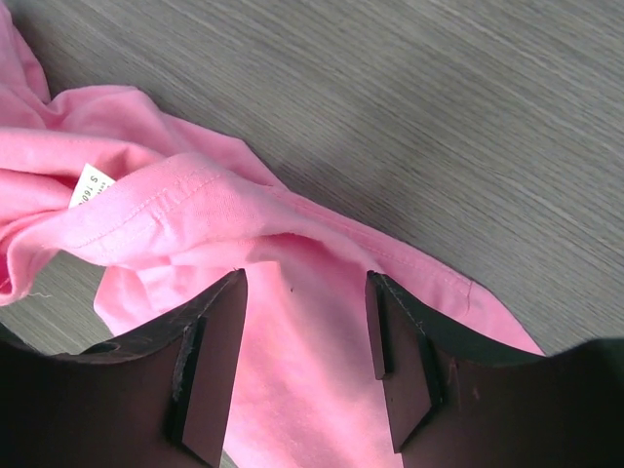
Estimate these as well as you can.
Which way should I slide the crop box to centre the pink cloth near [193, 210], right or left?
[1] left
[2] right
1

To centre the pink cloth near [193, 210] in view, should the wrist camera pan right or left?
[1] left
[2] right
1

